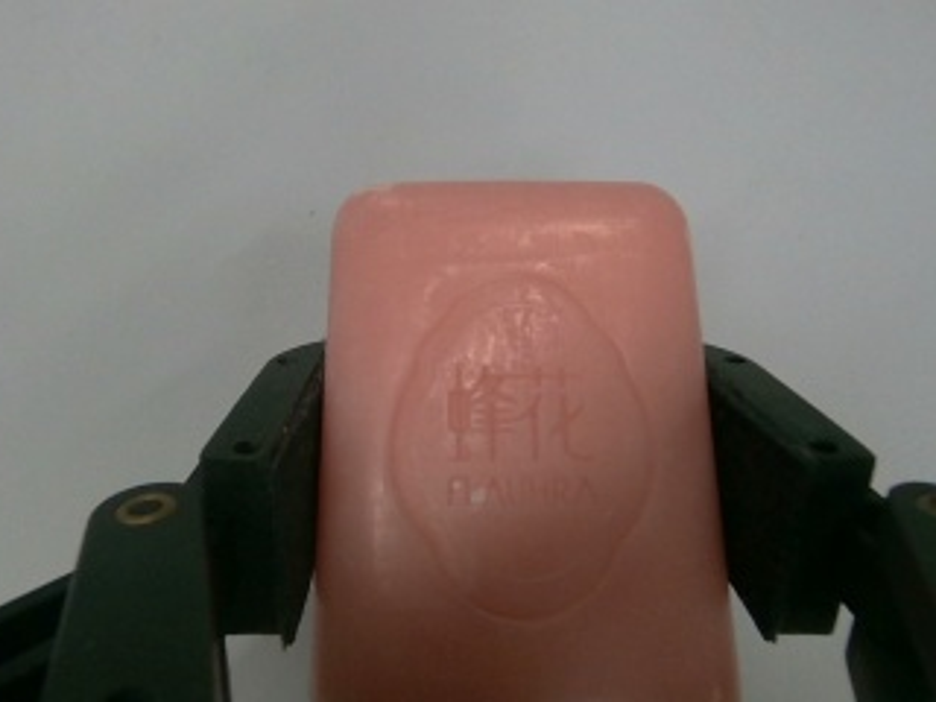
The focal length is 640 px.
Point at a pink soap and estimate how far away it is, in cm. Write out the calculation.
Pixel: (519, 571)
Edges: (326, 443), (709, 443)
Size in the image = 709 − 326 = 383 px
True size ≈ 4.9 cm
Depth = focal length × true size / size in the image = 640 × 4.9 / 383 = 8.2 cm
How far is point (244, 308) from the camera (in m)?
0.130
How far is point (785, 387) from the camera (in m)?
0.082
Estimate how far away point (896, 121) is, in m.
0.142
